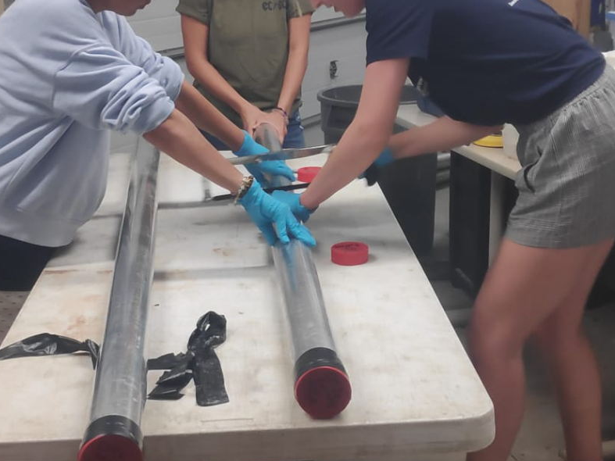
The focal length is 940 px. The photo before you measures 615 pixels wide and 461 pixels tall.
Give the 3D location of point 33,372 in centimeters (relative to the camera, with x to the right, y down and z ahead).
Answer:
(-37, 19, 130)

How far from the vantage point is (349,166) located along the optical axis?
169cm

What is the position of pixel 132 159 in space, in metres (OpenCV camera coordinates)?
(-0.45, -0.19, 2.42)

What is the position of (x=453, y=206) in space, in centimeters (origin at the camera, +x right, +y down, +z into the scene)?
(56, -9, 359)

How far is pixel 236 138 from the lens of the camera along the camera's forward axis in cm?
215

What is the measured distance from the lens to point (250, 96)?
288 centimetres

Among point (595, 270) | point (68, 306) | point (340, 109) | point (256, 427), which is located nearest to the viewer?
point (256, 427)

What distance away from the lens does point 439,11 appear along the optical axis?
1689mm

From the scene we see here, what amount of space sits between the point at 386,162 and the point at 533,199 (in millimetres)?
354

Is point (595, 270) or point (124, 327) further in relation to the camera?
point (595, 270)

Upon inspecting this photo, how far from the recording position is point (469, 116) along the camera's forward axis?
1853 mm

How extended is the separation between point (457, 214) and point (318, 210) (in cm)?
165

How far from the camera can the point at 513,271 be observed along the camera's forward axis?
1824 millimetres

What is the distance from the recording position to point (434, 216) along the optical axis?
3890 millimetres

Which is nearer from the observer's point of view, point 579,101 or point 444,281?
point 579,101

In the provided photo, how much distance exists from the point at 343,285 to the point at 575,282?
1.86 feet

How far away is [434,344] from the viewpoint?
136cm

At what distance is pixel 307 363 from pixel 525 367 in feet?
7.02

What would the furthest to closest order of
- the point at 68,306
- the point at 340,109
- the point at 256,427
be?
the point at 340,109 > the point at 68,306 > the point at 256,427

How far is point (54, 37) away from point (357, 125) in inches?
21.4

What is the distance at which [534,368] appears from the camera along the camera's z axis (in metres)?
3.08

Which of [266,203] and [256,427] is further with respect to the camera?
[266,203]

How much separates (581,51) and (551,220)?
33 centimetres
